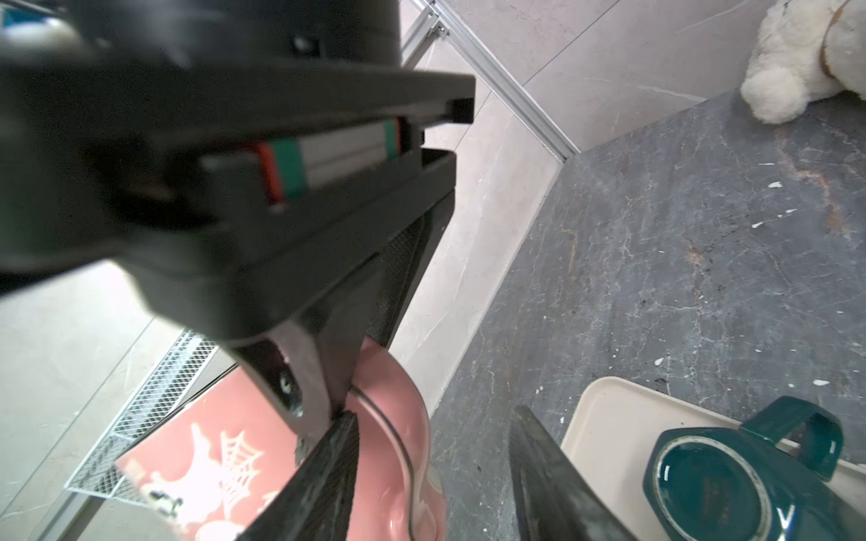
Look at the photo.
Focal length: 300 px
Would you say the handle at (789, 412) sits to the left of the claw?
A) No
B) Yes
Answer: A
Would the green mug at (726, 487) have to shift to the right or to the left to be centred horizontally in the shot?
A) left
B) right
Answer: A
